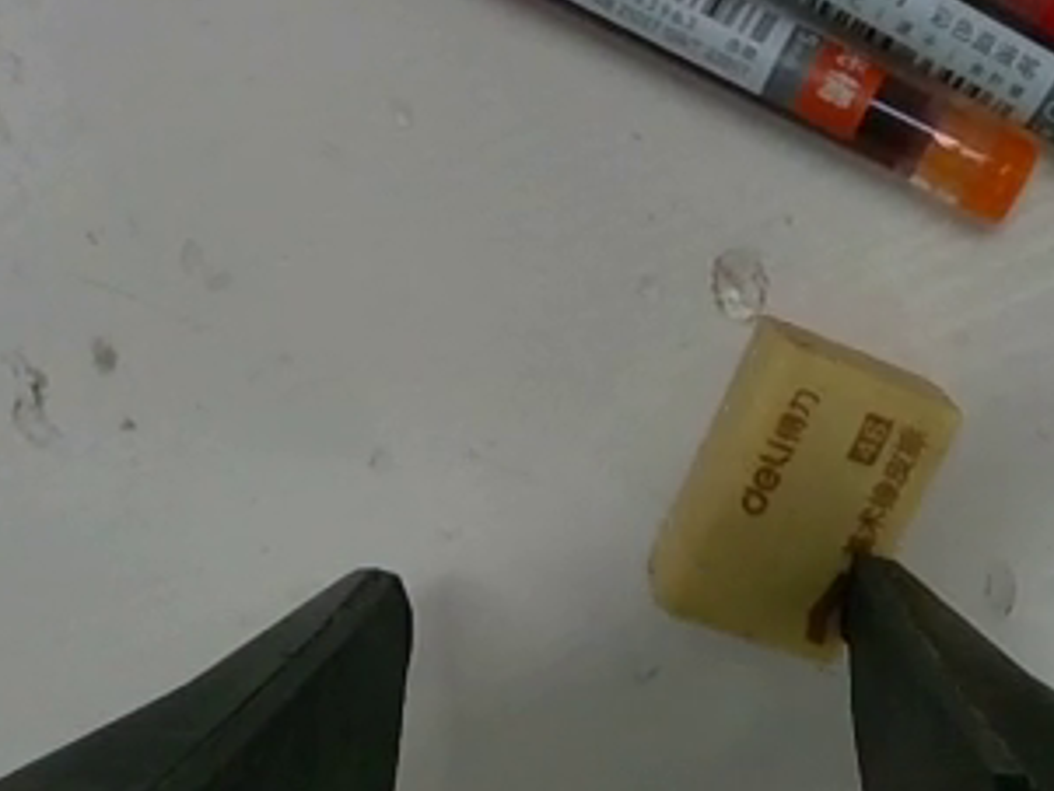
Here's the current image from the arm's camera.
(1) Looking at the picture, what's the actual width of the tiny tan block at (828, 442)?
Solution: Maybe 0.023 metres.
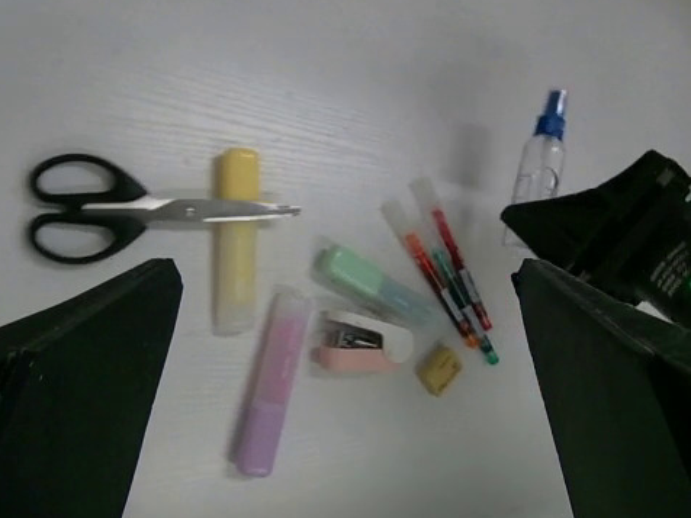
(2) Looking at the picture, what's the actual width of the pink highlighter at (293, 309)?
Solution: Maybe 0.023 metres.
